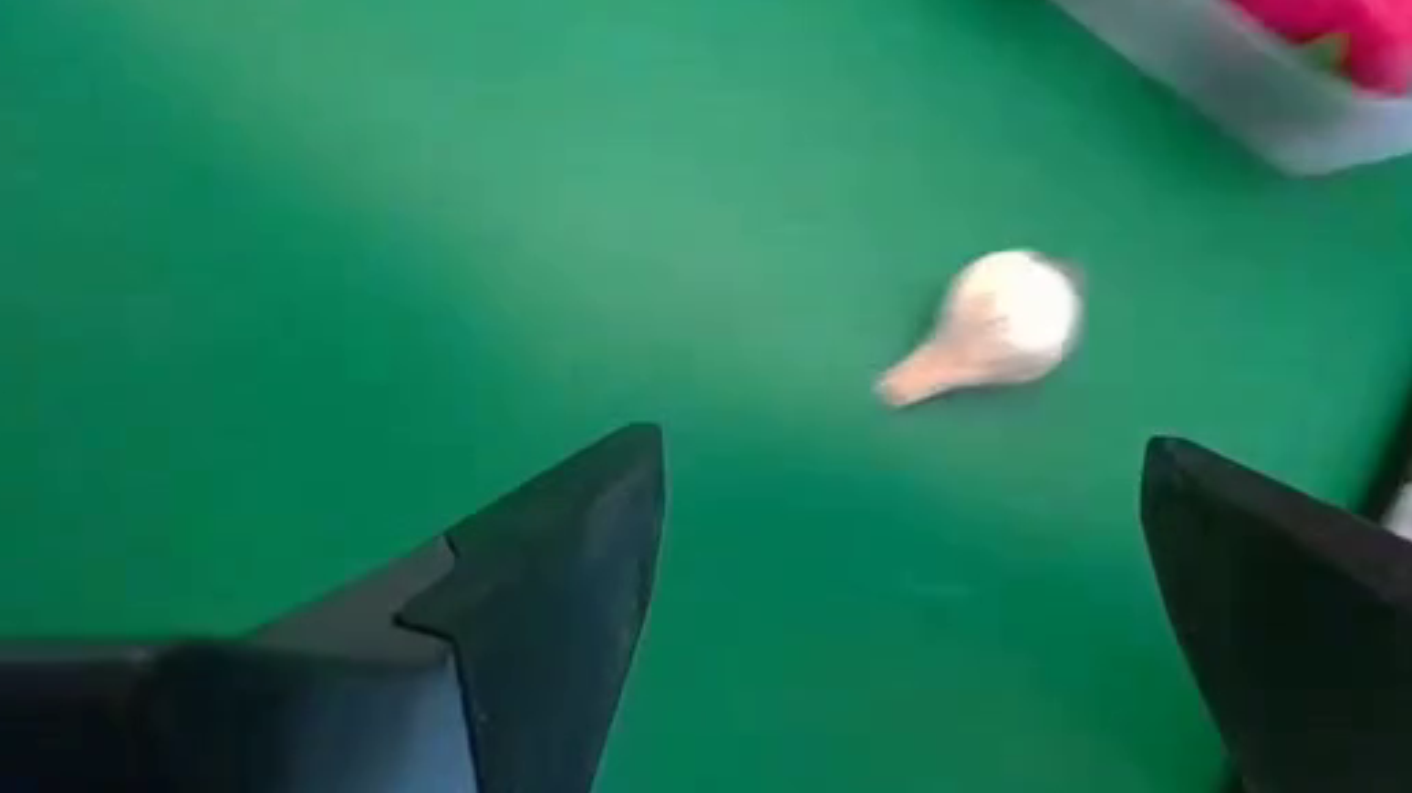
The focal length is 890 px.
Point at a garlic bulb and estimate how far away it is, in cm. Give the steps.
Position in the image: (1000, 343)
Opposite edges: (940, 309), (1037, 380)
Size in the image = √((1037 − 940)² + (380 − 309)²) = 120 px
Physical size ≈ 3.6 cm
Depth = focal length × physical size / size in the image = 890 × 3.6 / 120 = 26.7 cm
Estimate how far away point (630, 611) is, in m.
0.092
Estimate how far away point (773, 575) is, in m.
0.283
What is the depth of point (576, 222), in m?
0.293
